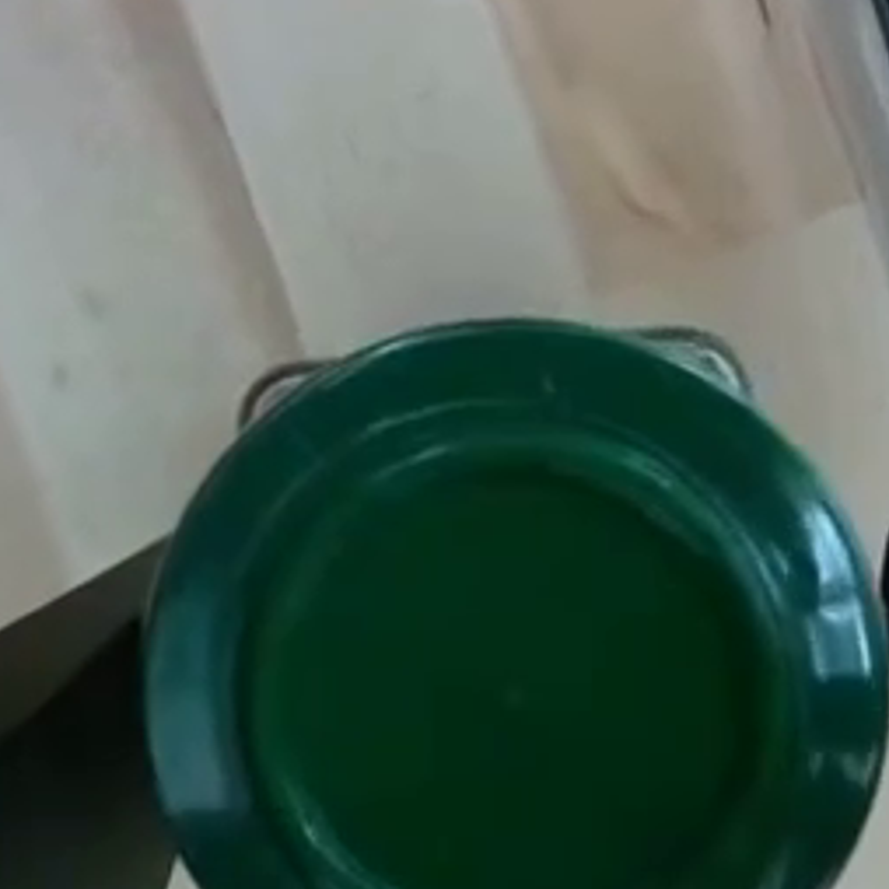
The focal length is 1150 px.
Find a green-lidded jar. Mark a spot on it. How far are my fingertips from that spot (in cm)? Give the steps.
Where the fingertips would meet: pixel (584, 591), depth ≈ 10.9 cm
Green-lidded jar: pixel (523, 663), depth ≈ 7.2 cm
Ahead = object depth − fingertip depth = 7.2 − 10.9 = -3.7 cm
Right of the fingertips ≈ -0.7 cm
Down from the fingertips ≈ -0.2 cm
Straight-line distance = √(ahead² + right² + down²) = √((-3.7)² + (-0.7)² + (-0.2)²) = 3.8 cm
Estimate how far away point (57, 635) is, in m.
0.082
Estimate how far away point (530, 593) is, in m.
0.072
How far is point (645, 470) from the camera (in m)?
0.071
